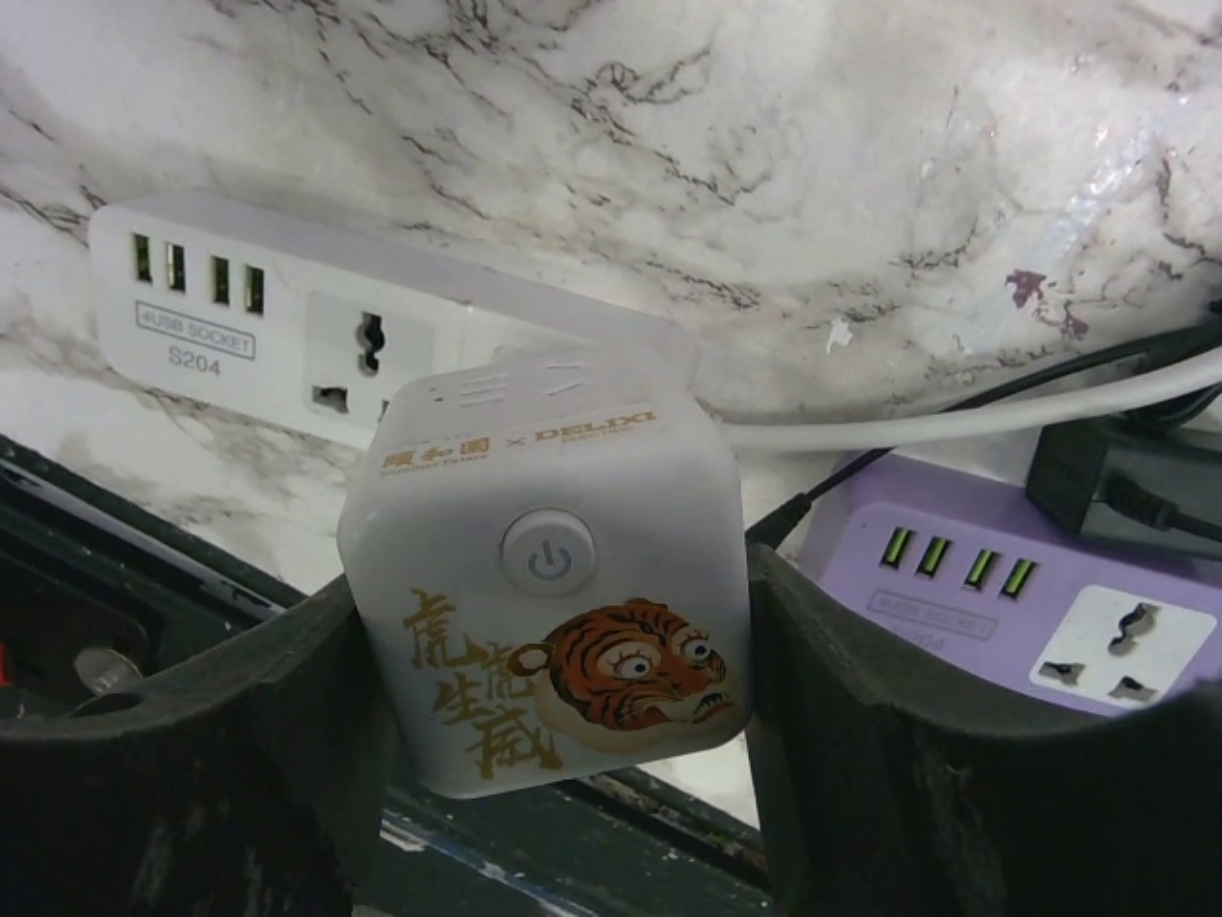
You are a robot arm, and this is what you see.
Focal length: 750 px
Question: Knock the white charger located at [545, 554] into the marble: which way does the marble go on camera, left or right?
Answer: Right

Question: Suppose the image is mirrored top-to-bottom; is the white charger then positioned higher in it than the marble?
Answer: Yes

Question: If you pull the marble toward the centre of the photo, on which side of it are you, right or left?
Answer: Left

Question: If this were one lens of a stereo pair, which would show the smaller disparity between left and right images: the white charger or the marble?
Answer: The marble

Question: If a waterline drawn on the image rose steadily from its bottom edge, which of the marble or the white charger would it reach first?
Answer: The white charger

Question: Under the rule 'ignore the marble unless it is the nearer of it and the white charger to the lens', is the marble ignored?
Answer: Yes

